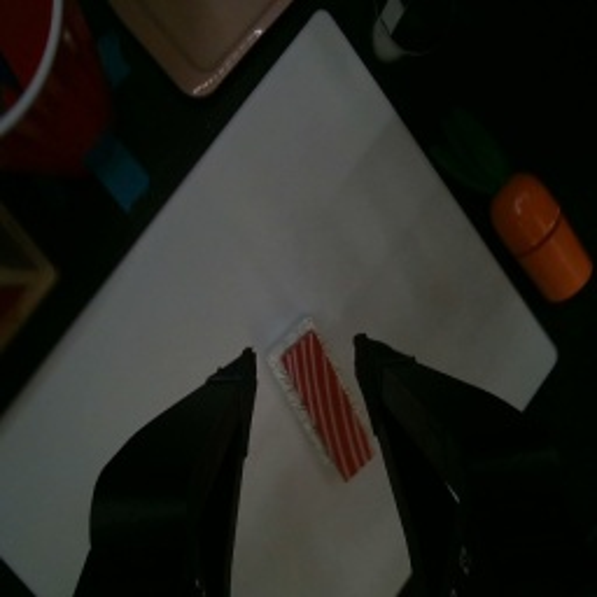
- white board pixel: column 281, row 281
